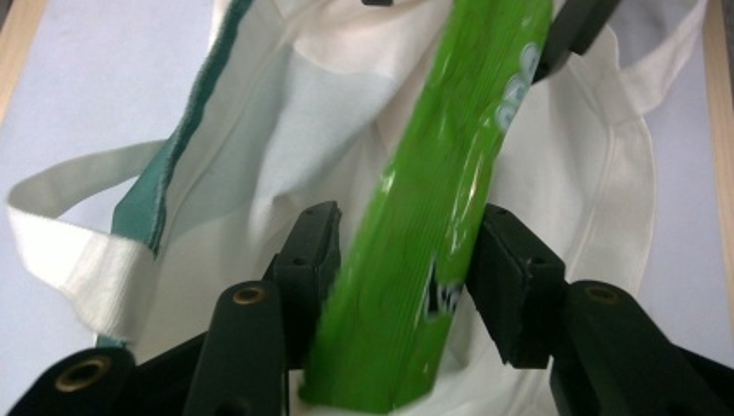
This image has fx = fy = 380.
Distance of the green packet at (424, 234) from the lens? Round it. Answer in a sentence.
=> The camera is separated from the green packet at (424, 234) by 3 in.
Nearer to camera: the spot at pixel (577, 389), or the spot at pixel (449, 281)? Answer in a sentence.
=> Weighing the spot at pixel (577, 389) against the spot at pixel (449, 281) for camera distance, the nearer is the spot at pixel (577, 389).
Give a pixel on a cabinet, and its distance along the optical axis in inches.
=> No cabinet in view, so I can't say.
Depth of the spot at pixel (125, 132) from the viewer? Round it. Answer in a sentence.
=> The depth of the spot at pixel (125, 132) is 11 in.
